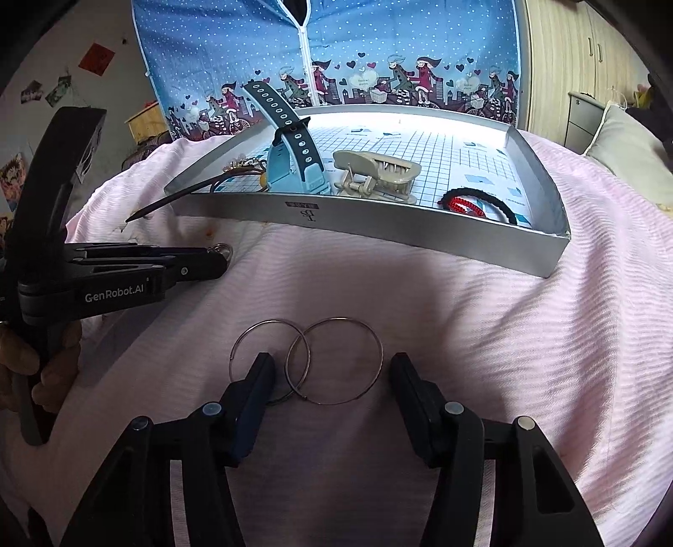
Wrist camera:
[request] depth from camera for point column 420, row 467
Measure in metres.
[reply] 0.074m
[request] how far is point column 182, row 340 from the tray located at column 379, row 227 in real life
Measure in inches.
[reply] 5.2in
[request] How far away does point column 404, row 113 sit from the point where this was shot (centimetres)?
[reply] 27.6cm
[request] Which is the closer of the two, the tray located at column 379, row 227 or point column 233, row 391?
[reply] point column 233, row 391
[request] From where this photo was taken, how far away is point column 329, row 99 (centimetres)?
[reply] 72.2cm
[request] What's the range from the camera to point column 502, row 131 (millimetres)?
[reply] 227mm
